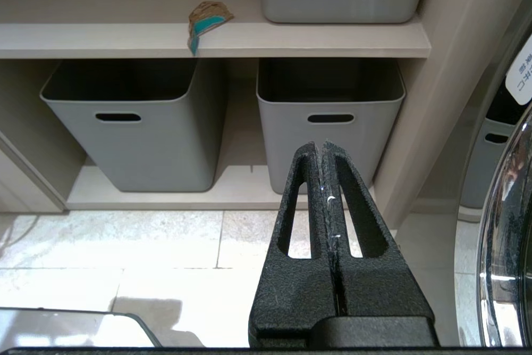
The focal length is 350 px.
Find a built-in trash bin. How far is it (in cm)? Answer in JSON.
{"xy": [347, 89], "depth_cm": 86.0}
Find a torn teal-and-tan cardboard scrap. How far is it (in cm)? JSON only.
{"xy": [211, 13], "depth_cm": 49.9}
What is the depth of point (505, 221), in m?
0.330
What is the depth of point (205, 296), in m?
0.711
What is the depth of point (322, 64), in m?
0.810
